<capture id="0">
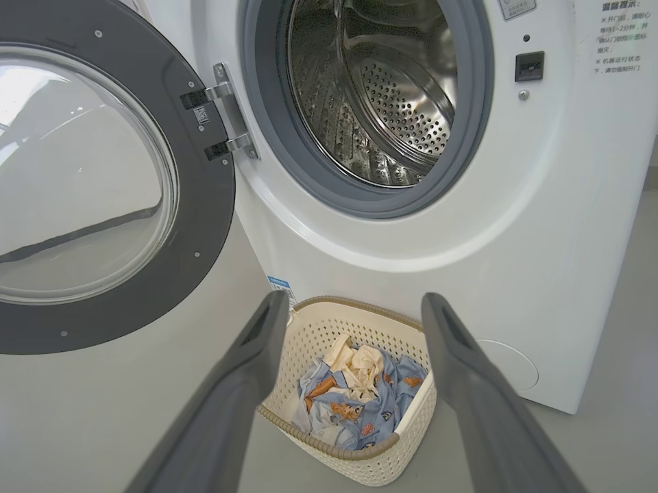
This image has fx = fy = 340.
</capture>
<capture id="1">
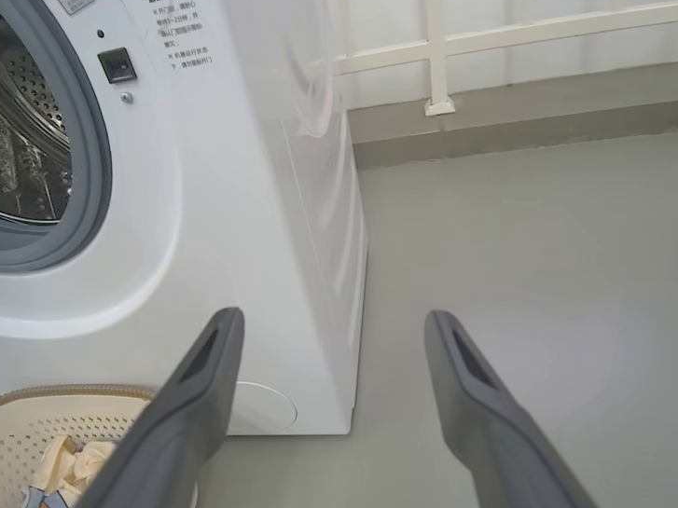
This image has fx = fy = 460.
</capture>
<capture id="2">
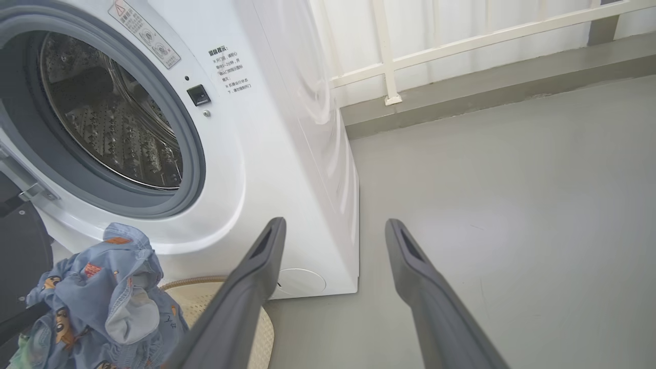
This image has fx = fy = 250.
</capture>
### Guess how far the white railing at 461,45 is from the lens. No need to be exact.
Around 93 cm.

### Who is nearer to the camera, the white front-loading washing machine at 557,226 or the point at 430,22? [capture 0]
The closer one is the white front-loading washing machine at 557,226.

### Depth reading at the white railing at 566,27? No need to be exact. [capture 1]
99 cm, roughly.

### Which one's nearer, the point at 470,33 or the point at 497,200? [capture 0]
The point at 470,33 is nearer.

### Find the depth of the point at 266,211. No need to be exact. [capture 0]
Maybe 58 cm.

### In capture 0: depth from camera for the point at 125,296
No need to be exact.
48 cm.

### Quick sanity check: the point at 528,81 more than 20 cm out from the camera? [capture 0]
Yes.

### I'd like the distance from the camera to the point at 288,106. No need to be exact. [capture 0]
About 51 cm from the camera.

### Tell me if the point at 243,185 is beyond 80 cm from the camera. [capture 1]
No.

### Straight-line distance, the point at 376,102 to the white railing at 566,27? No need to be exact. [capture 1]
Around 45 cm.

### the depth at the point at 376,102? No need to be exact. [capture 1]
I'd estimate 118 cm.

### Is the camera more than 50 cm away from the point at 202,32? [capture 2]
No.

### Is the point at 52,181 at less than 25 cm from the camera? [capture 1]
No.

